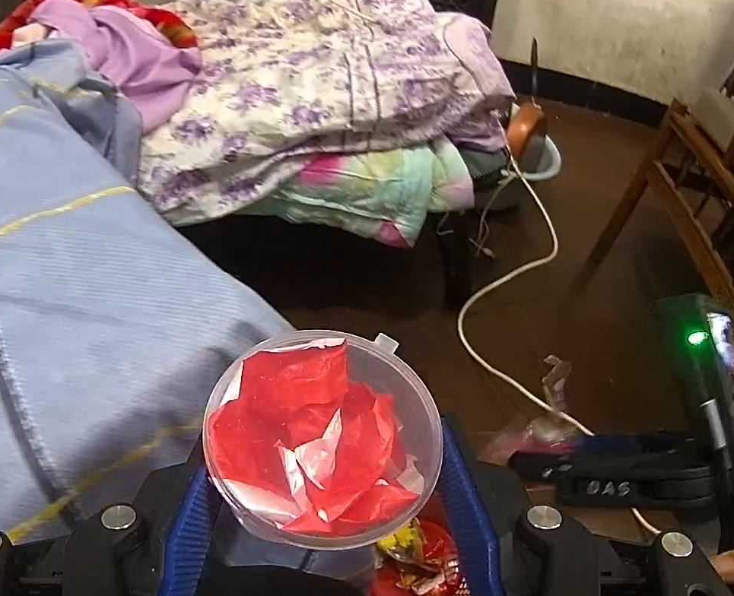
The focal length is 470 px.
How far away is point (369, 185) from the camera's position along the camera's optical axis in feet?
1.965

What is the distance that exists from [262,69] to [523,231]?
27.16 inches

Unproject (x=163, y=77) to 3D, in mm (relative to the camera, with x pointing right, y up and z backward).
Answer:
(-273, 307, -549)

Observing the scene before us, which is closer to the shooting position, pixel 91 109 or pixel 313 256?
pixel 91 109

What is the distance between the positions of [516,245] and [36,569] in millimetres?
1031

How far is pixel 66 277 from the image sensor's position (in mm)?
182

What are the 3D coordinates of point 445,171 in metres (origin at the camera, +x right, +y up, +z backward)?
(0.106, 0.169, -0.608)

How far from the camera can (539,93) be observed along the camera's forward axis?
155.1 cm

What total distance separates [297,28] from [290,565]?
3.147ft

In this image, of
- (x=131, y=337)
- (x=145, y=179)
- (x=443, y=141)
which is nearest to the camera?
(x=131, y=337)

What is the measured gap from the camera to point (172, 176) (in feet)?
1.782

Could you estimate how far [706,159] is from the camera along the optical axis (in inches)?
24.28

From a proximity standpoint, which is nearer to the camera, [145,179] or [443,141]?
[145,179]

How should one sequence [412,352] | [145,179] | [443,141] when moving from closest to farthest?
1. [145,179]
2. [443,141]
3. [412,352]

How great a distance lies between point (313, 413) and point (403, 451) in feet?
0.076

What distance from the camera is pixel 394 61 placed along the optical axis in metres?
0.559

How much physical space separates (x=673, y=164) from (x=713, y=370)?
0.836 meters

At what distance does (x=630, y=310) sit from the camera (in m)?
0.924

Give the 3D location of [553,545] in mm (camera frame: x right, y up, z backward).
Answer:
(32, -41, -66)

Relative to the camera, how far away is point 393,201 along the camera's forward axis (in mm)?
615

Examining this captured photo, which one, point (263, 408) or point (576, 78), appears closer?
point (263, 408)

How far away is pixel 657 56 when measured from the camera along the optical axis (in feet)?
4.587

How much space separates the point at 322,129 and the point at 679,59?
5.695 ft
